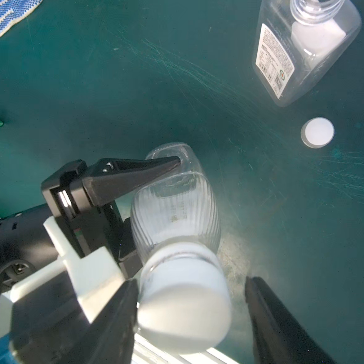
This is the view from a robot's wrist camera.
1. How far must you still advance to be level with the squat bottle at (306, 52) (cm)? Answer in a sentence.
Projected onto the approach axis, the distance from the fingertips to the squat bottle at (306, 52) comes to 15.4 centimeters.
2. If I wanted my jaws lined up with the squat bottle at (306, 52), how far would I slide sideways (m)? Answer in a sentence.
To line the gripper up with the squat bottle at (306, 52), it needs to move 0.100 meters to the right.
